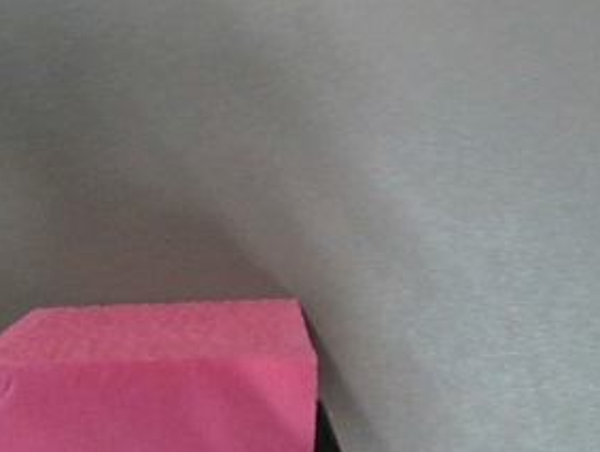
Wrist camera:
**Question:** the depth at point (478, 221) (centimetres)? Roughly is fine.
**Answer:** 19

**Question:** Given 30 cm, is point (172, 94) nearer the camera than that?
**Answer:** yes

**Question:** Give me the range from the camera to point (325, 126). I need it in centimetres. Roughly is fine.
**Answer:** 18

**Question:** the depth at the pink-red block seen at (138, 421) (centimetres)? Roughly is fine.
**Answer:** 12

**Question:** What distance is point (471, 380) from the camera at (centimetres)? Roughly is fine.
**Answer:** 19

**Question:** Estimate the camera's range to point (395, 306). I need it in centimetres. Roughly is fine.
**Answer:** 19

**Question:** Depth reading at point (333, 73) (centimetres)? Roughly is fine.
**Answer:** 18

